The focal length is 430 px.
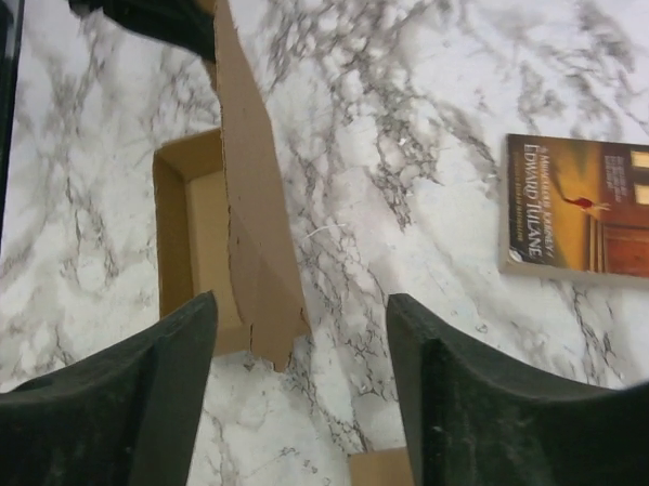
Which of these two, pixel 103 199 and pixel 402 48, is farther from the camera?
pixel 402 48

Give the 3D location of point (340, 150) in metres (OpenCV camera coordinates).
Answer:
(0.015, -0.087, 0.407)

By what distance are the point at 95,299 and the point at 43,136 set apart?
0.660 ft

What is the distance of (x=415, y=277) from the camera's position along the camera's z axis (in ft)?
1.171

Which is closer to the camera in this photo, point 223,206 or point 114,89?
point 223,206

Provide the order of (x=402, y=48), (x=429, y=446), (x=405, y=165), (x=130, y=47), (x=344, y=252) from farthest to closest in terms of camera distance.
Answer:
(x=130, y=47) → (x=402, y=48) → (x=405, y=165) → (x=344, y=252) → (x=429, y=446)

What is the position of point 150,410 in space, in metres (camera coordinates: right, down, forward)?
(-0.036, 0.035, 0.087)

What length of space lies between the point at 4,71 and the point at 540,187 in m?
0.581

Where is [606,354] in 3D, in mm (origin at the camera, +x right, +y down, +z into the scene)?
(215, 85, 322)

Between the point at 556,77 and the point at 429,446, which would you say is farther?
the point at 556,77

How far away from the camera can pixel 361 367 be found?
334mm

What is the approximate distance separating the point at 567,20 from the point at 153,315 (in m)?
0.501

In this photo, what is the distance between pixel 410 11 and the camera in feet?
1.521

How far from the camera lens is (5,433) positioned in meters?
0.048

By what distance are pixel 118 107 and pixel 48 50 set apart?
13.7 cm

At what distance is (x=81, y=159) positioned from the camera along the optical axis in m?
0.432

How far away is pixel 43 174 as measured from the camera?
0.429m

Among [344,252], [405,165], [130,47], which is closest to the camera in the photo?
[344,252]

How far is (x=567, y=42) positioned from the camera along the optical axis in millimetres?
430

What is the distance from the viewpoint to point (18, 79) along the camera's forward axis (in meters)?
0.480

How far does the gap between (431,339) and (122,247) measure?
0.361 metres

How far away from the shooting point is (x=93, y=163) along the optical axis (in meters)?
0.428

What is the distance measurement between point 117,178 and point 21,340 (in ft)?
0.559
